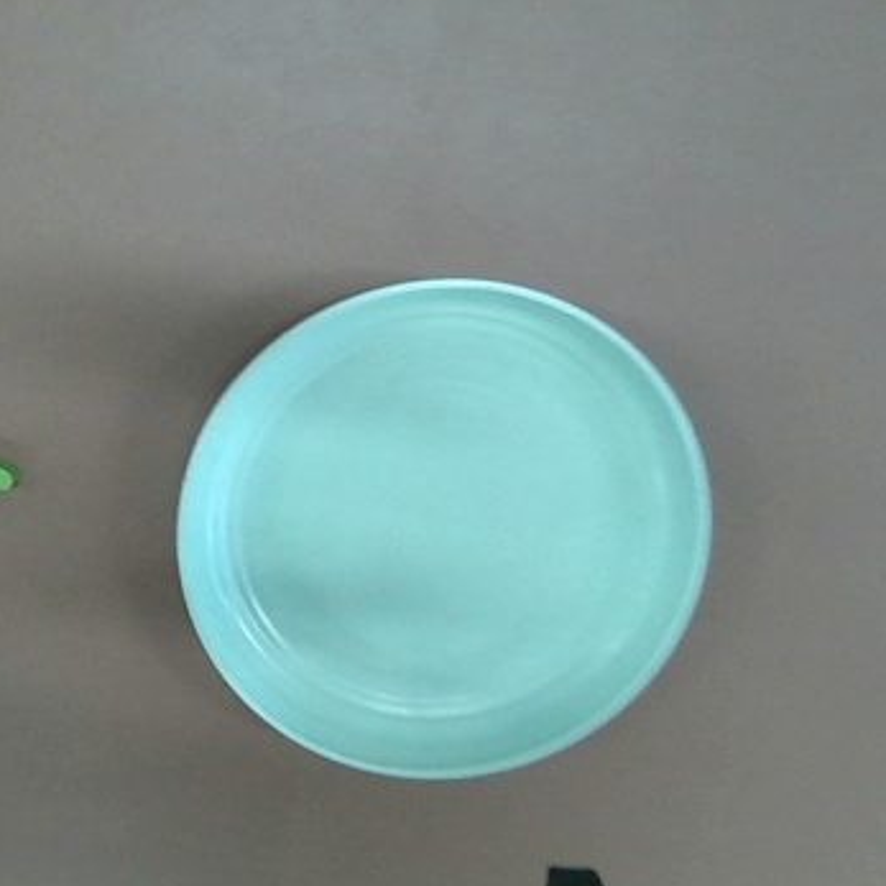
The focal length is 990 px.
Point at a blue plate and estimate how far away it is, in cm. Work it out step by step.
Position in the image: (445, 506)
Endpoints: (180, 529), (708, 529)
Span in the image = 708 - 180 = 528 px
Real span: about 19.7 cm
Distance from the camera = focal length * real span / span in the image = 990 * 19.7 / 528 = 36.9 cm
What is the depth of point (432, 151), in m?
0.348
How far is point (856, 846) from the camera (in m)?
0.440
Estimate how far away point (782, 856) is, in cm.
44.3
